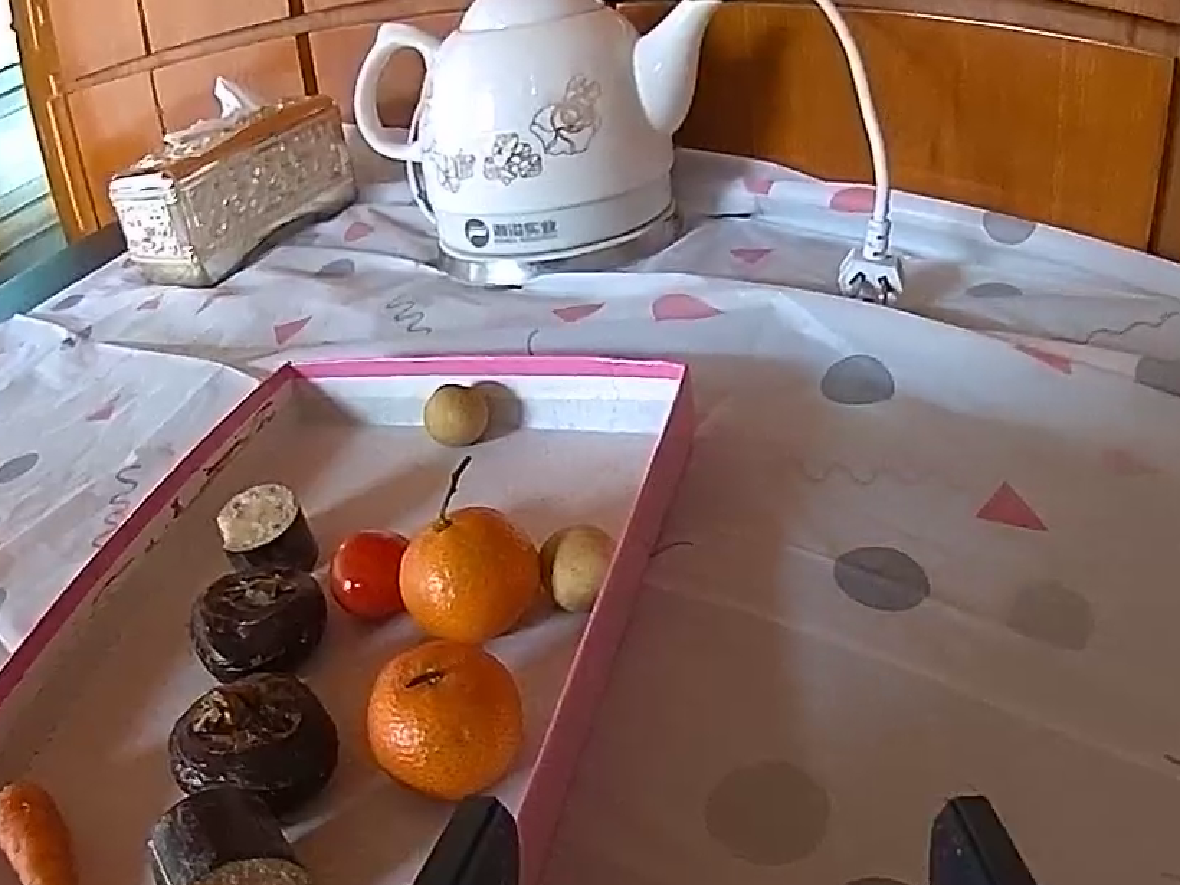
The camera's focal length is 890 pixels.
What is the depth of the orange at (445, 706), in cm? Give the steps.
Physical span ≈ 3.7 cm
Edge pixels: (445, 642), (445, 799)
Span in pixels = 799 − 642 = 157 px
Distance from the camera = focal length × physical span ÷ span in pixels = 890 × 3.7 ÷ 157 = 21.0 cm
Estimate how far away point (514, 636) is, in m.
0.254
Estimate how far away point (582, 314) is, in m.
0.408
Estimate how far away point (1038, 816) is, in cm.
20.9
